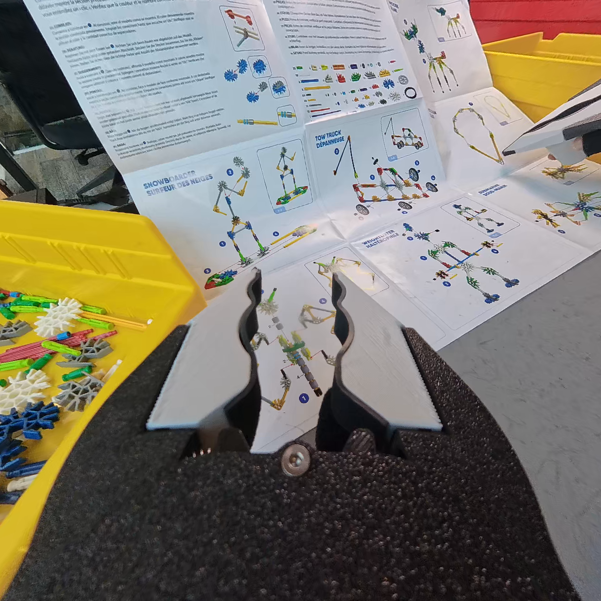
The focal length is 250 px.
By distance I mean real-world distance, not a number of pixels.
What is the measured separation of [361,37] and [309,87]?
0.367ft

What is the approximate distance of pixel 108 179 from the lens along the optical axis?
168.3 cm

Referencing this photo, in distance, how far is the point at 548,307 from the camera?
8.44 inches

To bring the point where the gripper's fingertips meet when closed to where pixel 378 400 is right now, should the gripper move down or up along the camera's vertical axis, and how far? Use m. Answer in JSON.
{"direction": "down", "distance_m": 0.042}

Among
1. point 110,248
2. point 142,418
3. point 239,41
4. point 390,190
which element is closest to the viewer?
point 142,418

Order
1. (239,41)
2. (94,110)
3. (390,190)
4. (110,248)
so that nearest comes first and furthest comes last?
(110,248) < (94,110) < (239,41) < (390,190)

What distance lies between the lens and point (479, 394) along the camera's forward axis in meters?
0.177

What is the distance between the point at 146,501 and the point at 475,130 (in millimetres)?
515

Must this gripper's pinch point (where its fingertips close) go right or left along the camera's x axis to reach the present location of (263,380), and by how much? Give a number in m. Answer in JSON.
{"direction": "left", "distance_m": 0.028}

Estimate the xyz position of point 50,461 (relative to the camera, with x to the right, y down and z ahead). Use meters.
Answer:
(-0.117, 0.075, 0.118)

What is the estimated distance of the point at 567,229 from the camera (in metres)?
0.275

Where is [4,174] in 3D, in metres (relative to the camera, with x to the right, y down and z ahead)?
(-2.441, -1.042, 2.079)

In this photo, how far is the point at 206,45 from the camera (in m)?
0.228

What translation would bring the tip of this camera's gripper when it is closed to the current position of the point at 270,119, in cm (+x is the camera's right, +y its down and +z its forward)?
(-3.1, -17.3, 10.9)

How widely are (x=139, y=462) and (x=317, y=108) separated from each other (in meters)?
0.340

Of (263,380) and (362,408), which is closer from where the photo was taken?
(362,408)

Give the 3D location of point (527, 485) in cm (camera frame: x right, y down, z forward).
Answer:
(4.7, 3.8, 5.2)

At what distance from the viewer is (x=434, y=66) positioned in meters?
0.371

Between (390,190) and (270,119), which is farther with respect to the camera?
(390,190)

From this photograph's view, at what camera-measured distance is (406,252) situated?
269 mm

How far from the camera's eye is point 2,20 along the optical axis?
3.651ft

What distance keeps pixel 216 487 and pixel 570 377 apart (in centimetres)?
24.4

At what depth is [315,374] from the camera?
0.193m

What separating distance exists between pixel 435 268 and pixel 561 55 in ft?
1.932

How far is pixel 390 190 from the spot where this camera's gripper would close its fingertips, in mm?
250

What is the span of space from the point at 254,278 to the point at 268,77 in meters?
0.249

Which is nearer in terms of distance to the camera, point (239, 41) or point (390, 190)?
point (239, 41)
